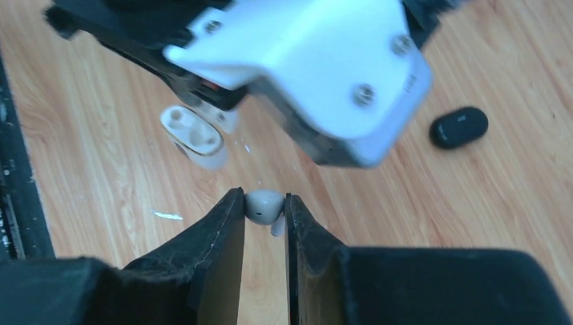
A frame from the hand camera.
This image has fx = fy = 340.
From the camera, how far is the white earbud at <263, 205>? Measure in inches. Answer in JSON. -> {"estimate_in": 5.5}
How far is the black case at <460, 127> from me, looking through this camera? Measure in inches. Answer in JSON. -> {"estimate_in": 14.5}
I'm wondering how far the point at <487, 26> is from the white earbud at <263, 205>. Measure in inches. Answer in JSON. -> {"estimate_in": 16.8}
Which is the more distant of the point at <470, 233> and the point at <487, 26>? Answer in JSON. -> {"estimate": "point at <487, 26>"}
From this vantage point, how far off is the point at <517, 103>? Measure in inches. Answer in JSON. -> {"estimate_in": 16.1}
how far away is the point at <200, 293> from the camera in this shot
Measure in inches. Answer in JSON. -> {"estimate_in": 2.9}
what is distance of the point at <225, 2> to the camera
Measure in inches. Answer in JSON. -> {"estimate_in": 4.5}
